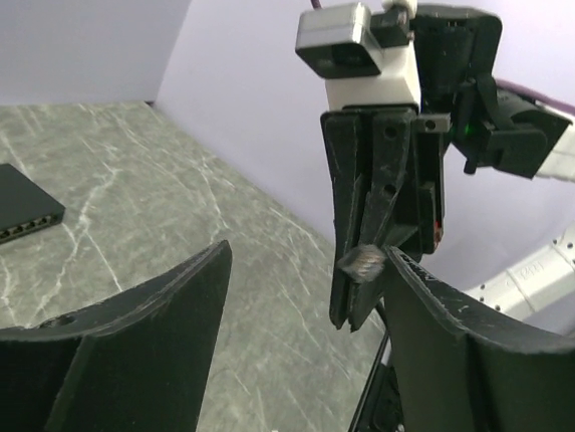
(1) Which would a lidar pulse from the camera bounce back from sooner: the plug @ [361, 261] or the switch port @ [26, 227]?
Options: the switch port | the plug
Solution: the plug
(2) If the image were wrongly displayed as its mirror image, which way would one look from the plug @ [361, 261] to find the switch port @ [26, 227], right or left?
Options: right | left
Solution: right
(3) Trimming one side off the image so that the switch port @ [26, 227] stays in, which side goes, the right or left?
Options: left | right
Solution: right
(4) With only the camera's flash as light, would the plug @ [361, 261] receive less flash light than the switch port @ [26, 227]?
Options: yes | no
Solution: no
